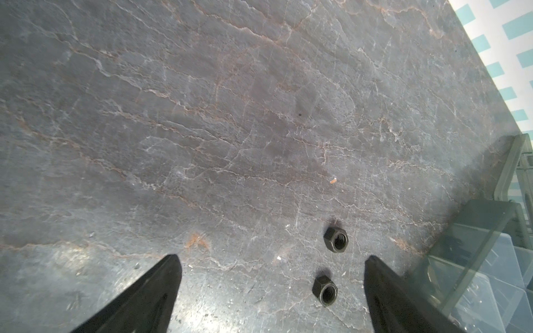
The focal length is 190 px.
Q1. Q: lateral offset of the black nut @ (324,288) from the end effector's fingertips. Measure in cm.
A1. Roughly 5.2 centimetres right for the black nut @ (324,288).

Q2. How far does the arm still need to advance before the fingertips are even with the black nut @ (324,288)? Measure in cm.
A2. The black nut @ (324,288) is 4.3 centimetres ahead.

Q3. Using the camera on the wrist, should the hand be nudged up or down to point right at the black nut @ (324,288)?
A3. Looks like down.

